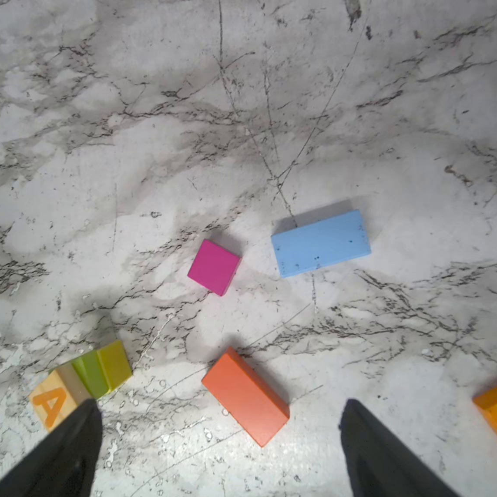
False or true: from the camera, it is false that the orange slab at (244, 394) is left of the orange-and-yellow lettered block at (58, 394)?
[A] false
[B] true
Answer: B
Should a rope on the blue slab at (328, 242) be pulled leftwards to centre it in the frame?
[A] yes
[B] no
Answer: A
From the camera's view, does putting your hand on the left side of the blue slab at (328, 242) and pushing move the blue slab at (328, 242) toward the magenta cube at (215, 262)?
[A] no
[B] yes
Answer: A
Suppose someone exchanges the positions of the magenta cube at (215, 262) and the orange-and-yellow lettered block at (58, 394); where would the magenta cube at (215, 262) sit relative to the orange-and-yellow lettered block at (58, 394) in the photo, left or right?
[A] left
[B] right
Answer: A
